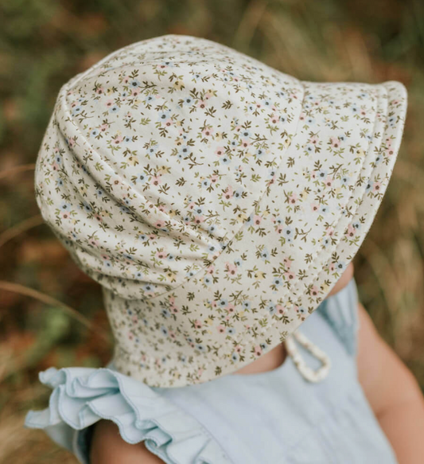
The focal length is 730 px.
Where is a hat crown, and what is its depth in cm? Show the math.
Location: (170, 155)
Opposite edges: (91, 274), (237, 52)
Apparent size = √((237 - 91)² + (274 - 52)²) = 266 px
Physical size ≈ 15.9 cm
Depth = focal length · physical size / apparent size = 730 · 15.9 / 266 = 43.6 cm
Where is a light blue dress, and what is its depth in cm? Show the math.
Location: (232, 407)
Opposite edges: (25, 419), (366, 400)
Apparent size = √((366 - 25)² + (419 - 400)²) = 342 px
Physical size ≈ 24.6 cm
Depth = focal length · physical size / apparent size = 730 · 24.6 / 342 = 52.5 cm
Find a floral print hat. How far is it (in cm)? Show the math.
Location: (213, 197)
Opposite edges: (76, 261), (404, 102)
Apparent size = √((404 - 76)² + (261 - 102)²) = 365 px
Physical size ≈ 22.2 cm
Depth = focal length · physical size / apparent size = 730 · 22.2 / 365 = 44.4 cm
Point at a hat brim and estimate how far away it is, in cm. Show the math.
Location: (282, 248)
Opposite edges: (177, 384), (402, 86)
Apparent size = √((402 - 177)² + (384 - 86)²) = 373 px
Physical size ≈ 22.8 cm
Depth = focal length · physical size / apparent size = 730 · 22.8 / 373 = 44.6 cm
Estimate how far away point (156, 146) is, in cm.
43.3
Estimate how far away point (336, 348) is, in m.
0.610
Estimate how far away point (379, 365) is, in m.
0.633
